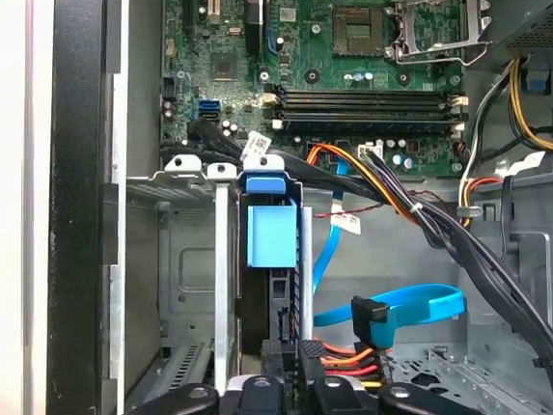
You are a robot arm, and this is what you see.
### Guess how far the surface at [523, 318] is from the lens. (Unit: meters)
Around 0.200 meters

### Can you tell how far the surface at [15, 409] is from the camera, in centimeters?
Around 30.3 centimeters

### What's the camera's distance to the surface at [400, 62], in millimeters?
Around 310 millimeters

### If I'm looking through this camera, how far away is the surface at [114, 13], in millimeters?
Around 151 millimeters

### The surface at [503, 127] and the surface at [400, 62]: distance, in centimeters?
Around 10.6 centimeters

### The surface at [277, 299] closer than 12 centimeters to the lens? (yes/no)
No

